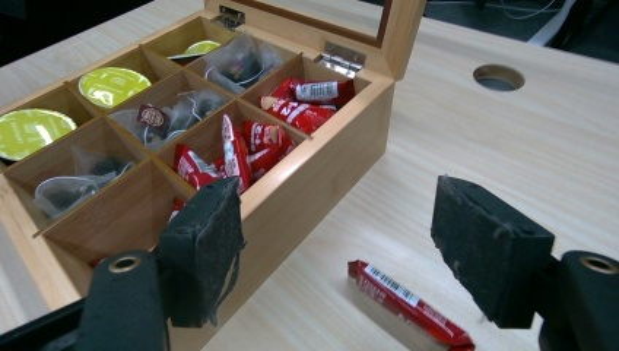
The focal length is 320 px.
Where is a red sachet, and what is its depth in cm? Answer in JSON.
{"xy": [378, 287], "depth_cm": 18.4}
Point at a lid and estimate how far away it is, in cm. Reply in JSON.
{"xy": [318, 27], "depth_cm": 24.9}
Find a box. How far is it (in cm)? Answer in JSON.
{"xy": [114, 223], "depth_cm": 19.5}
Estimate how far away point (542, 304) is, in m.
0.067
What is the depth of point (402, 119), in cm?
30.7
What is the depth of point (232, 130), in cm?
20.2
